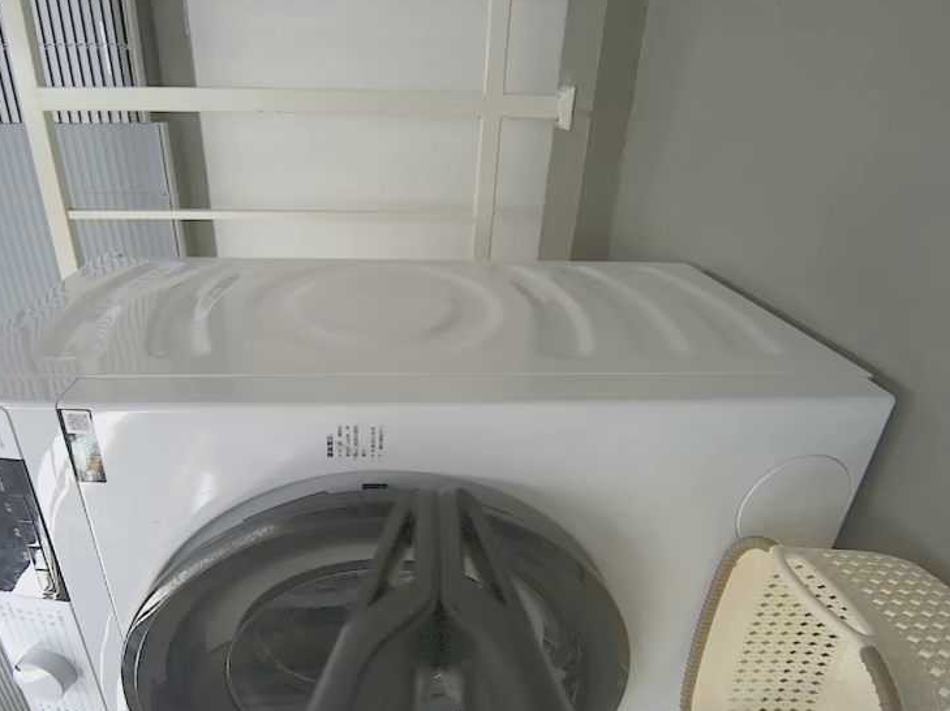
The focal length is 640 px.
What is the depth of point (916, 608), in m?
0.419
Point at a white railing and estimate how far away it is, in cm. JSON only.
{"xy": [491, 104], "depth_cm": 106.0}
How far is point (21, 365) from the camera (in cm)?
51.4
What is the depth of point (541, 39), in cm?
111.1
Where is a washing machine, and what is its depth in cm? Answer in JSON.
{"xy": [185, 430], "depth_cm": 46.7}
